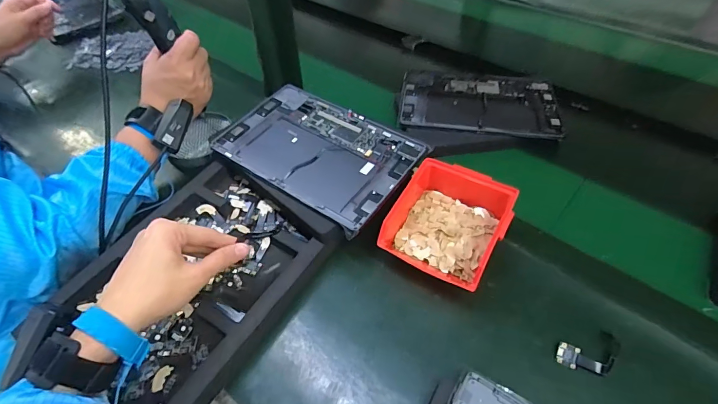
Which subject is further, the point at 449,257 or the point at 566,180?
the point at 566,180

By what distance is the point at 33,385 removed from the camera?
277 mm

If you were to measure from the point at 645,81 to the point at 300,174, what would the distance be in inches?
49.36

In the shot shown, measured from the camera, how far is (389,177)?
0.481 metres

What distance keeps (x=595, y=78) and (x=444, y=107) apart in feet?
2.877

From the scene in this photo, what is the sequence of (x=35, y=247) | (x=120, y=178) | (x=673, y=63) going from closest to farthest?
1. (x=35, y=247)
2. (x=120, y=178)
3. (x=673, y=63)

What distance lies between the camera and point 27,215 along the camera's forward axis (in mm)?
422

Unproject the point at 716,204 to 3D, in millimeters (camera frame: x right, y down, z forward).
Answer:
(504, 3, 537)

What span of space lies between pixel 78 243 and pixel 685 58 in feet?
4.876

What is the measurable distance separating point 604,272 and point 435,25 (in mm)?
900

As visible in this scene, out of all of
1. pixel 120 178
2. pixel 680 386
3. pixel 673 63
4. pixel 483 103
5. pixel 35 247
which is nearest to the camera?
pixel 680 386

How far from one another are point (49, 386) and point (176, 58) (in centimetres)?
40.0

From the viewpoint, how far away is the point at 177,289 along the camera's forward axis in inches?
13.29

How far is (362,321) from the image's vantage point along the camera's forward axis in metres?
0.436

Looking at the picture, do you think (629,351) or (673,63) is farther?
(673,63)

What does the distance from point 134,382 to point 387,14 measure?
151.8 cm

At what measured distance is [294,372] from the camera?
393mm

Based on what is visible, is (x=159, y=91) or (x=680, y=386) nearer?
(x=680, y=386)

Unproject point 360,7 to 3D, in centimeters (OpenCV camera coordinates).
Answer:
(0.7, -79.3, 154.9)

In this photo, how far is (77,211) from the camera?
1.443ft

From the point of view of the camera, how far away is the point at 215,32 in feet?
4.012

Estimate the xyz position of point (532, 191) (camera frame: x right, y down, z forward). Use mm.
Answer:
(312, -19, 685)

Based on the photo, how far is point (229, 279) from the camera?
44.7 centimetres
